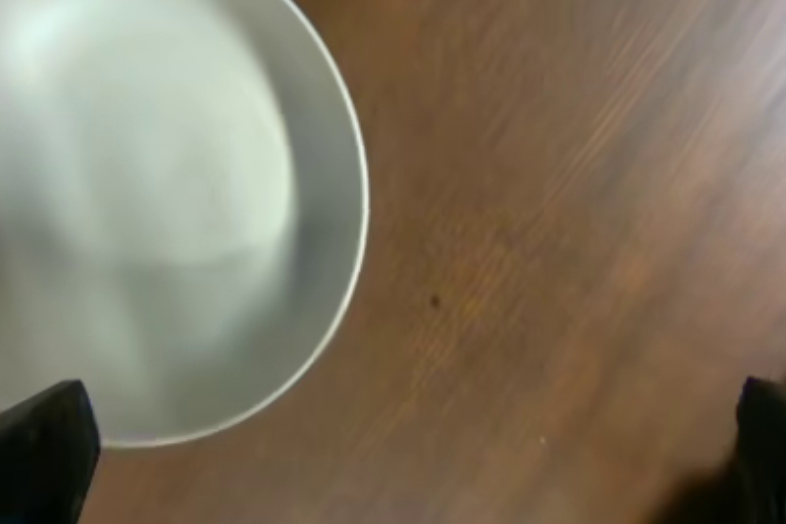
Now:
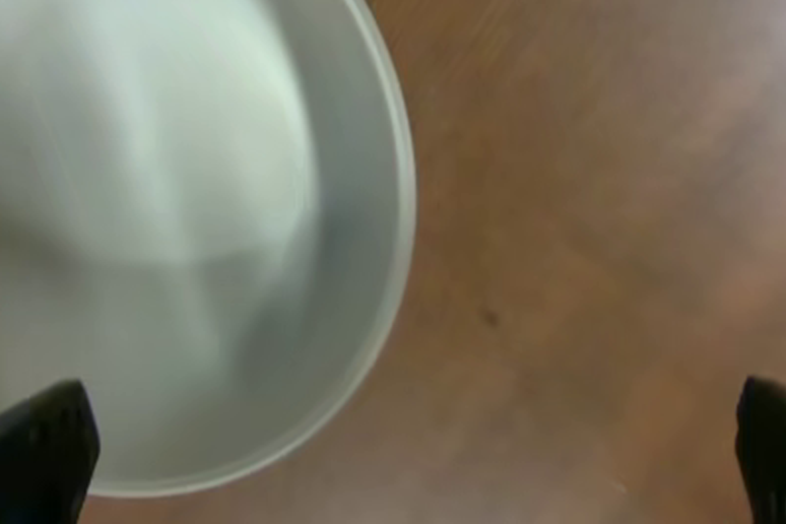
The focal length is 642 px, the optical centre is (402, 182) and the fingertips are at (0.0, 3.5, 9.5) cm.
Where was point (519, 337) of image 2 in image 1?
[457, 316]
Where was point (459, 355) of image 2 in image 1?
[410, 332]
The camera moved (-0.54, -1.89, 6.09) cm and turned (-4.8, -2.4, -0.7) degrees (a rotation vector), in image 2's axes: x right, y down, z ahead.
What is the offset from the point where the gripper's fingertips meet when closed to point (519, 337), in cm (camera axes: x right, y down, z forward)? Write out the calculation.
Same point in image 1: (457, 316)
Lens distortion: small
Without the rotation = (457, 316) rotated by (4.8, 2.4, 0.7) degrees = (482, 262)
Disparity in y = 262 - 337 = -75 px
Pixels from centre = 262 - 182 = 80 px
Depth = (focal length × move down - pixels from centre × move ahead) / disparity = (642 × (-1.89) - 80 × 6.09) / (-75) = (-1213.38 - 487.2) / (-75) = -1700.58 / (-75) = 22.7 cm
Right of the camera = (x - centre x) × depth / focal length = (519 - 402) × 22.7 / 642 = 4.1 cm
Down from the camera = (y - centre y) × depth / focal length = (337 - 182) × 22.7 / 642 = 5.5 cm
Offset = (right, down, depth) - fingertips = (4.1, 5.5, 22.7) - (0.0, 3.5, 9.5) = (4.1, 2.0, 13.2) cm
If I closed now, would that point be between the fingertips? no
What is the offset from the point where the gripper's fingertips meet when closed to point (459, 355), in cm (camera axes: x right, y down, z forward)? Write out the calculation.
Same point in image 1: (410, 332)
Lens distortion: small
Without the rotation = (410, 332) rotated by (4.8, 2.4, 0.7) degrees = (435, 277)
Disparity in y = 277 - 355 = -78 px
Pixels from centre = 277 - 182 = 95 px
Depth = (focal length × move down - pixels from centre × move ahead) / disparity = (642 × (-1.89) - 95 × 6.09) / (-78) = (-1213.38 - 578.55) / (-78) = -1791.93 / (-78) = 23.0 cm
Right of the camera = (x - centre x) × depth / focal length = (459 - 402) × 23.0 / 642 = 2.0 cm
Down from the camera = (y - centre y) × depth / focal length = (355 - 182) × 23.0 / 642 = 6.2 cm
Offset = (right, down, depth) - fingertips = (2.0, 6.2, 23.0) - (0.0, 3.5, 9.5) = (2.0, 2.7, 13.5) cm
If I closed now, would that point be between the fingertips? no
